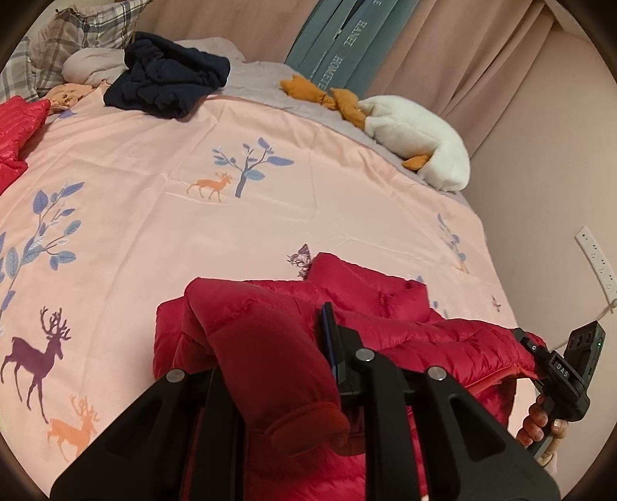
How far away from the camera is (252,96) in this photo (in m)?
0.50

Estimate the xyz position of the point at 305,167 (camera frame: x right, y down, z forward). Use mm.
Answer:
(1, -183, 500)

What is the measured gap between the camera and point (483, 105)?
0.95 metres

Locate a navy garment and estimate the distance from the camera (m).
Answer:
(170, 83), 0.345 m

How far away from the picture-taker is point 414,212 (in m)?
0.61

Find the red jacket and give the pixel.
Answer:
(386,308)

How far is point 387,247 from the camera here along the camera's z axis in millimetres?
442

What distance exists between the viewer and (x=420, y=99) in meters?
1.03

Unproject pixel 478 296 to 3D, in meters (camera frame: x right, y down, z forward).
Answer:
(0.449, 0.121, 0.487)

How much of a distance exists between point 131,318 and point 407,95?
146.3 centimetres

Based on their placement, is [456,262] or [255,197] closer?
[255,197]

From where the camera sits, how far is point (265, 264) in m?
0.29

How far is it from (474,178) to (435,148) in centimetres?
90.2

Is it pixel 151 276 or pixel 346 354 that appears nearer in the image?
pixel 346 354

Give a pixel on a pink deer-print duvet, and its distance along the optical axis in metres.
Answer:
[154,162], 0.306 metres

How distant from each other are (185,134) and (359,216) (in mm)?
395

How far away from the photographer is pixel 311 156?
0.54m

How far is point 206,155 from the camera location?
0.37 m

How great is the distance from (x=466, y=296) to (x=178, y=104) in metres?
0.76

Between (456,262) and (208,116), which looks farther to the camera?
(456,262)
